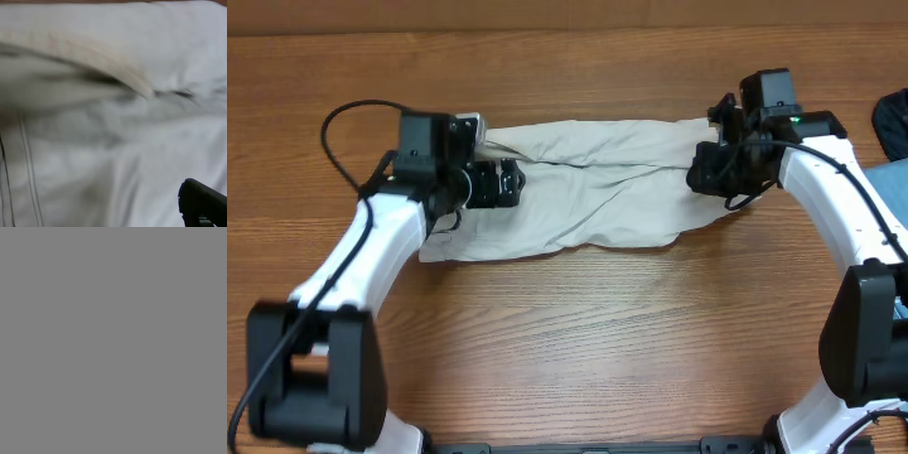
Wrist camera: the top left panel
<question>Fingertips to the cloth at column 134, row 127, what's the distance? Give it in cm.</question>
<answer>~12.5 centimetres</answer>
